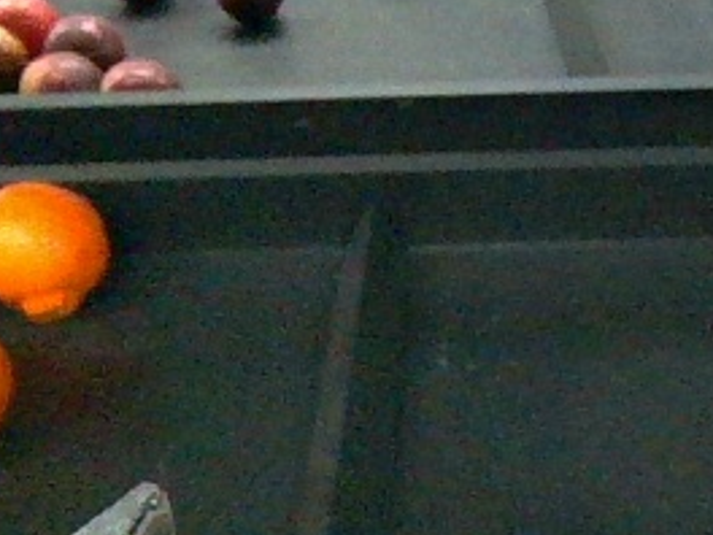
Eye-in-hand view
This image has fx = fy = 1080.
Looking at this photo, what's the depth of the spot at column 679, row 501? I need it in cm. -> Close to 60.2 centimeters.
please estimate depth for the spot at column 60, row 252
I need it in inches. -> I'd say 30.2 inches.
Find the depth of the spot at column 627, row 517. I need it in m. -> The spot at column 627, row 517 sits about 0.598 meters away.
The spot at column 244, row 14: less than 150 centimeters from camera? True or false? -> true
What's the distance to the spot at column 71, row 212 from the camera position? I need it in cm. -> Close to 79.0 centimeters.
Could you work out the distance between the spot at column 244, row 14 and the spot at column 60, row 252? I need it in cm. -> 49.8 centimeters
